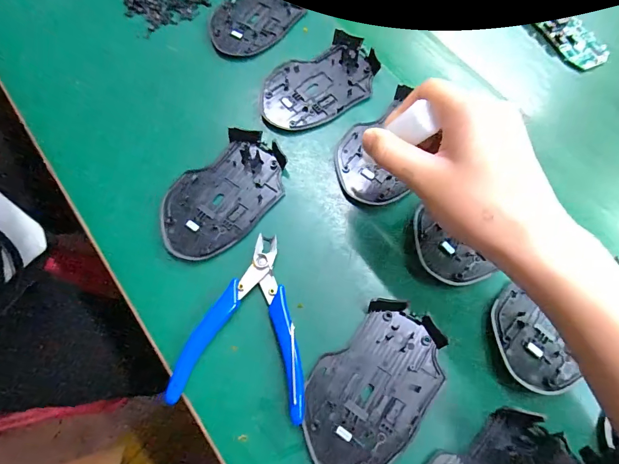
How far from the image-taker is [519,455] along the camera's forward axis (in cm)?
23.0

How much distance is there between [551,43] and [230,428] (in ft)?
1.50

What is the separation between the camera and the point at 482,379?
0.810 feet

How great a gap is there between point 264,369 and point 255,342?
0.02 m

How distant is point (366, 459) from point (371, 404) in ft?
0.10

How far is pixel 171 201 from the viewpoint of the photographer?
0.30 meters

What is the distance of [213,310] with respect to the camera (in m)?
0.26

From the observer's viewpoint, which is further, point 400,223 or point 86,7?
point 86,7

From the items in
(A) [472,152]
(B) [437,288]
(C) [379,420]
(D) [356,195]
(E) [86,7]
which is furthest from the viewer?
(E) [86,7]

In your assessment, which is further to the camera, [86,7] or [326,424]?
[86,7]

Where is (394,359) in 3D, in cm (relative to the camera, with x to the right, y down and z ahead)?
(5.9, 8.8, 25.0)

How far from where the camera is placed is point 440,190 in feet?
0.65

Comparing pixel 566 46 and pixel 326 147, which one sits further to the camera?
pixel 566 46

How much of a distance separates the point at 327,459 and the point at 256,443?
0.157 feet

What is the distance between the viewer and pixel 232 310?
0.26 metres

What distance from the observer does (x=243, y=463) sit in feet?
0.78

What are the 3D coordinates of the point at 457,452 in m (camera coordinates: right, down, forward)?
(0.096, 0.143, 0.233)

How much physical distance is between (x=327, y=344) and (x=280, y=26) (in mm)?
302

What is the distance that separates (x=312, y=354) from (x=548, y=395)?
6.29 inches

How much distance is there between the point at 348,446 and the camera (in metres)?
0.23

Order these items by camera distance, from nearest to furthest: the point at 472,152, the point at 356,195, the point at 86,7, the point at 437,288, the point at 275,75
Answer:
the point at 472,152 → the point at 437,288 → the point at 356,195 → the point at 275,75 → the point at 86,7

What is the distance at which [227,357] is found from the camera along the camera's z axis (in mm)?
258

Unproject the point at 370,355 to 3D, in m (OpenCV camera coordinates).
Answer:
(0.043, 0.086, 0.252)
